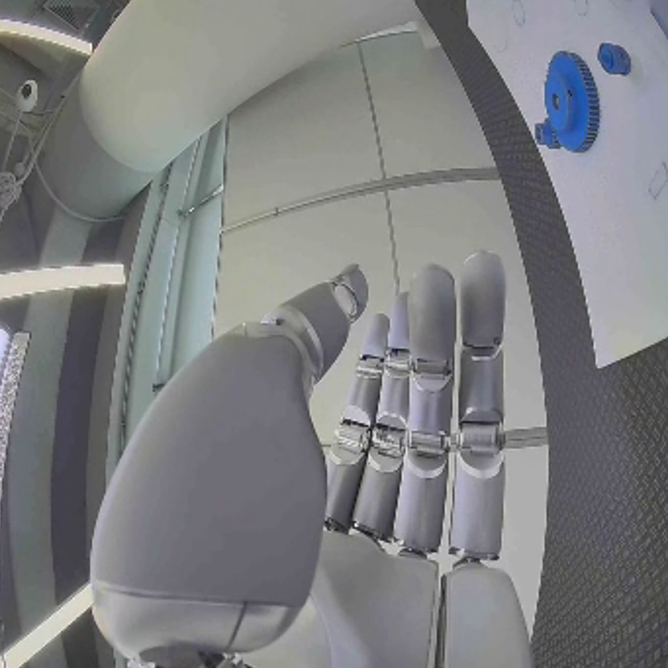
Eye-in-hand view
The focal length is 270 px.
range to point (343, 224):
1207 mm.
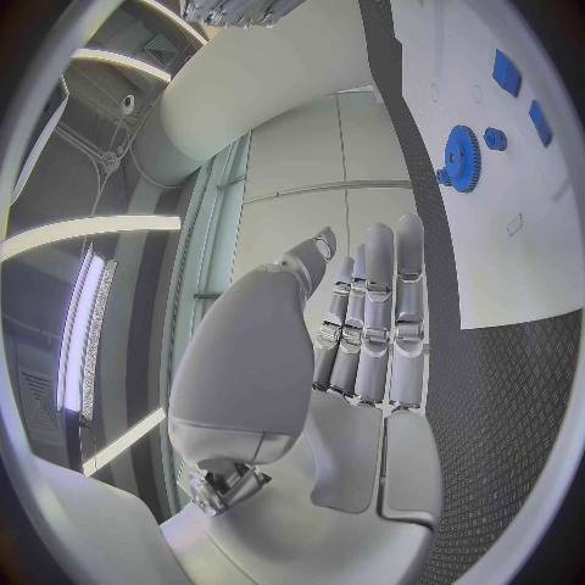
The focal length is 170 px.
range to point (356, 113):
1128 mm.
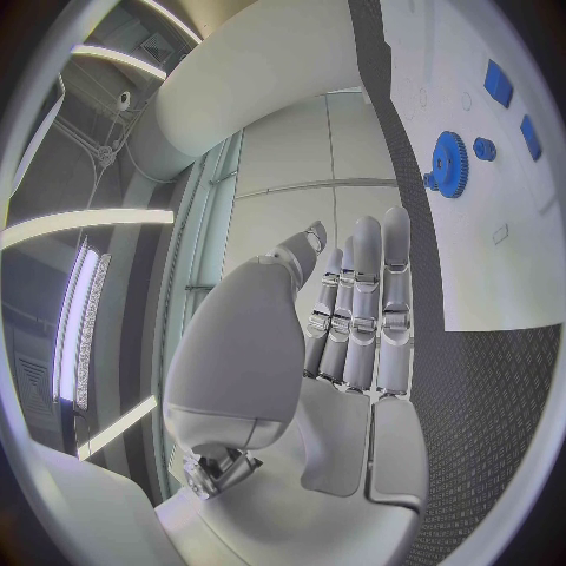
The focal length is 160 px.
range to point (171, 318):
1531 mm.
